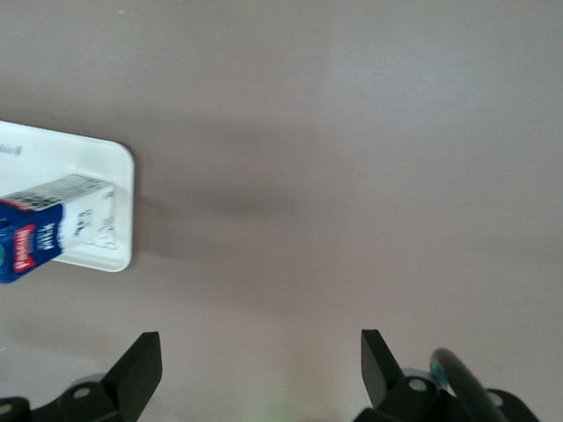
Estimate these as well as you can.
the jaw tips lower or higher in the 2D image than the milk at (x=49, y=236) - lower
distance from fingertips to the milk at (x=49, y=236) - 37.7 cm
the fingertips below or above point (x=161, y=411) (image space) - above
